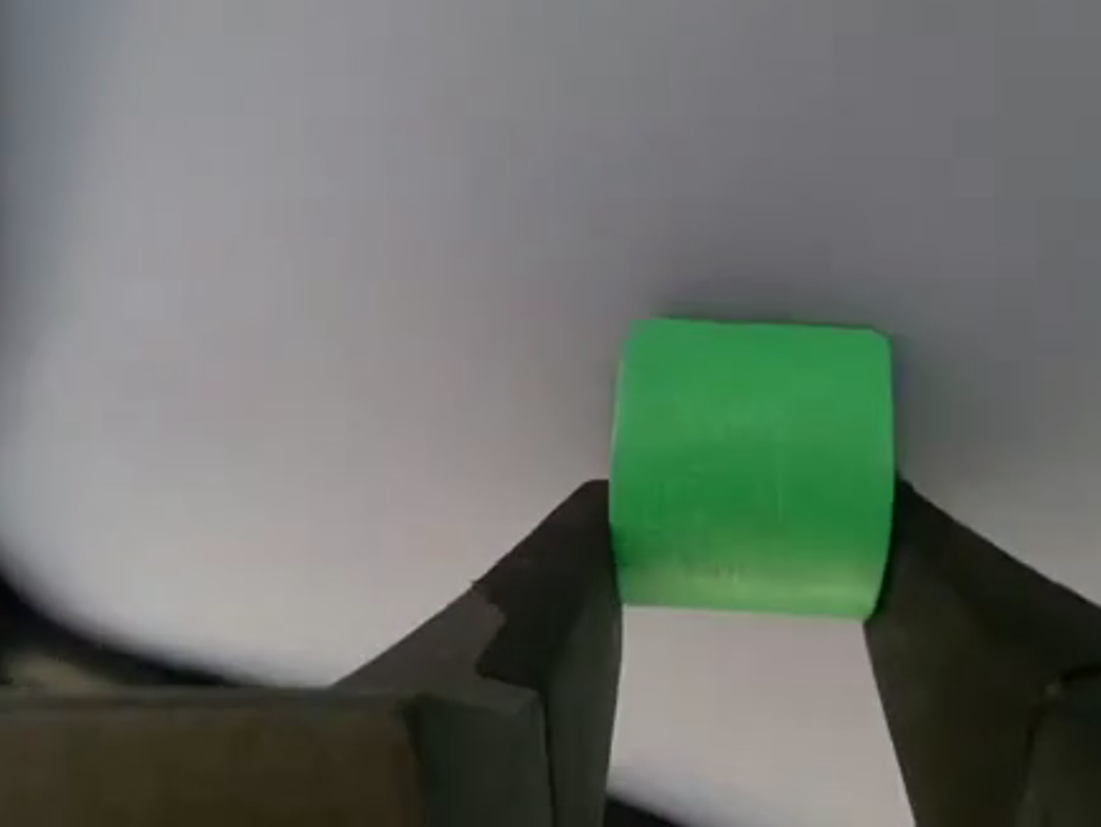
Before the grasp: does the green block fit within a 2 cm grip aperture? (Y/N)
N
